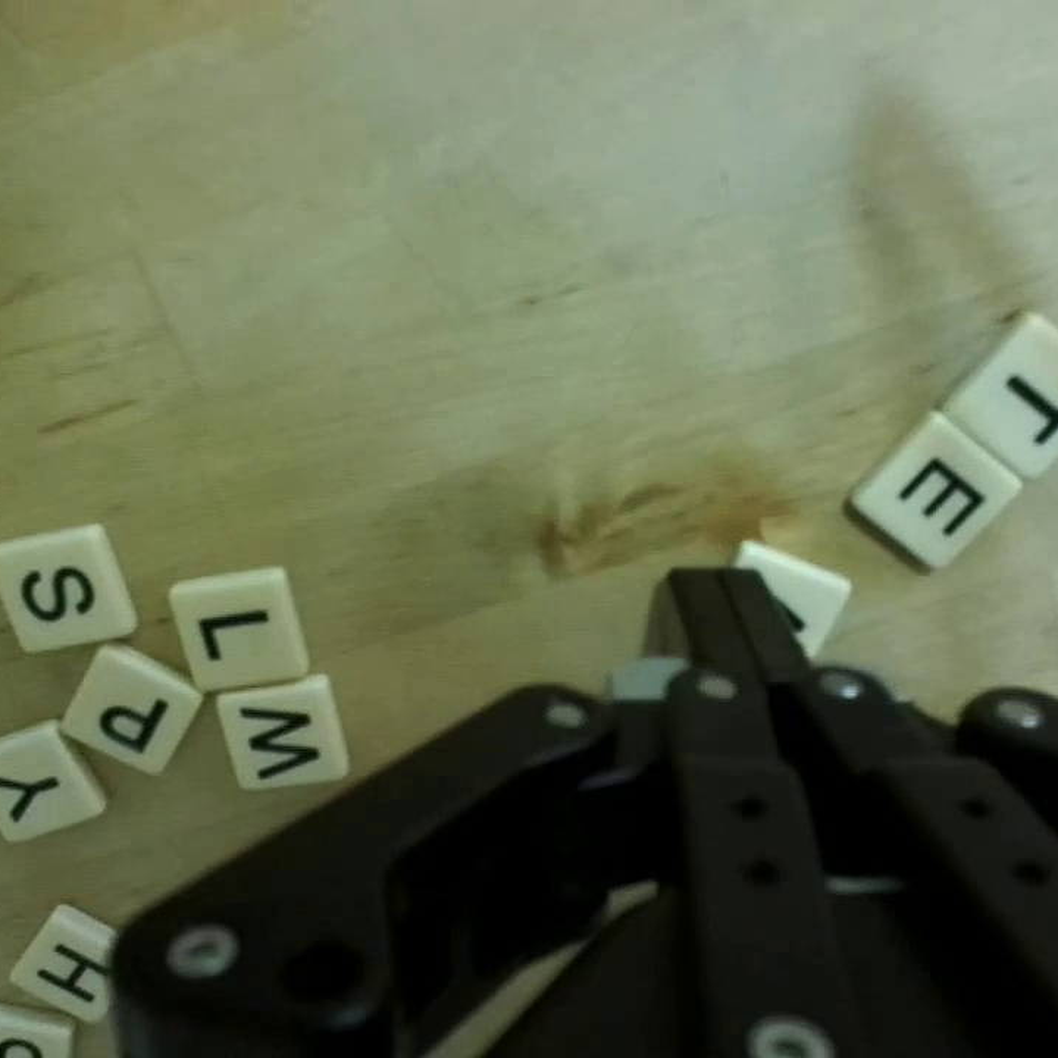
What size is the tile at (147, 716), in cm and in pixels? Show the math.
Real span ≈ 1.9 cm
Opposite edges: (81, 682), (184, 735)
Span in the image = sqrt((184 - 81)^2 + (735 - 682)^2) = 116 px
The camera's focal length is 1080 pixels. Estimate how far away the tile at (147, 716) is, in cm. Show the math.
Distance from the camera = focal length * real span / span in the image = 1080 * 1.9 / 116 = 17.7 cm
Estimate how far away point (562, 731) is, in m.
0.12
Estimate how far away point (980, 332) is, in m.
0.16
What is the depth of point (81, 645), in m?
0.18
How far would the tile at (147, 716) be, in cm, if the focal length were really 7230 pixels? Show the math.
Distance from the camera = focal length * real span / span in the image = 7230 * 1.9 / 116 = 118.4 cm
